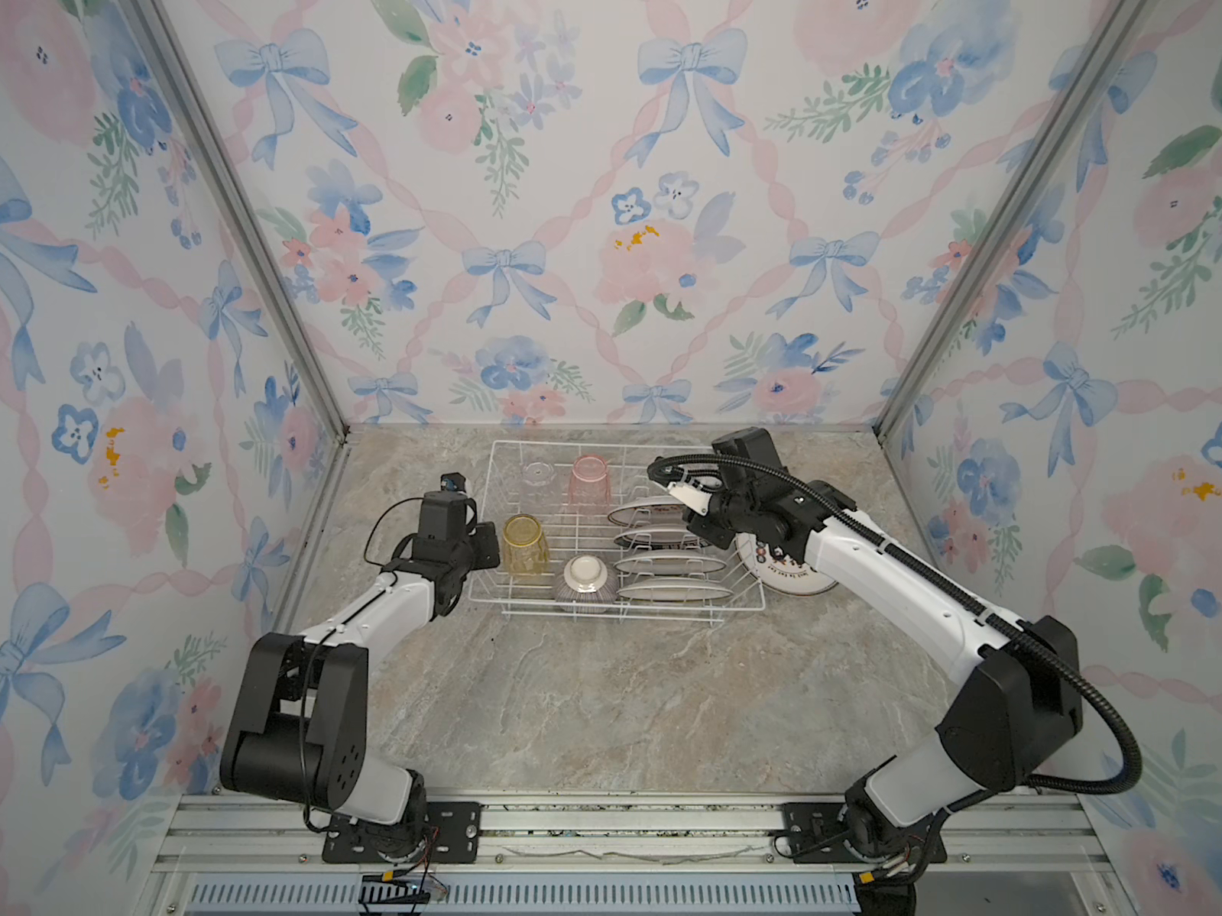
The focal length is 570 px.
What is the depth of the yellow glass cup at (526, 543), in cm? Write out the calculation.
True size ≈ 10.4 cm
Edge pixels: (526, 511), (526, 575)
Size in pixels = 575 - 511 = 64 px
Depth = focal length · true size / size in pixels = 570 · 10.4 / 64 = 92.6 cm
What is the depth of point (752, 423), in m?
1.269
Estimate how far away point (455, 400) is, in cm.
121.8
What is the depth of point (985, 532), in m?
0.963
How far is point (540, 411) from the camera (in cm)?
124.3
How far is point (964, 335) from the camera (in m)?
1.020
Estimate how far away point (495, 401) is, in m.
1.215
